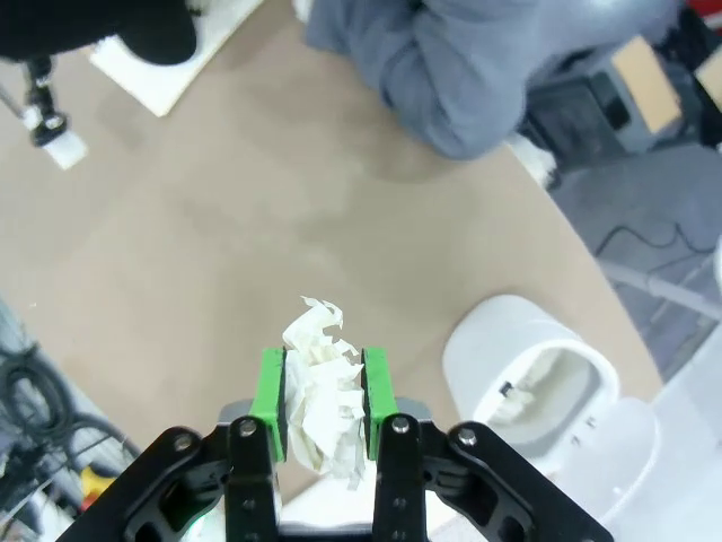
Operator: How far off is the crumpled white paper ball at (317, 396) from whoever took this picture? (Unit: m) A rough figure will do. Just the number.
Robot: 0.12
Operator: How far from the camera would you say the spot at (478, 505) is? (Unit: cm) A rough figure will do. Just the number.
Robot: 9
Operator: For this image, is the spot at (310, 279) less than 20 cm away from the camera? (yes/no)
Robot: No.
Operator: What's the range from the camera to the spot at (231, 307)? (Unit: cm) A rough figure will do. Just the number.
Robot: 43
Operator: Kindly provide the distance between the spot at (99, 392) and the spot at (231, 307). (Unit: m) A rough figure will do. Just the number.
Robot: 0.24
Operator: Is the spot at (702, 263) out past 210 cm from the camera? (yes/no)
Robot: No.
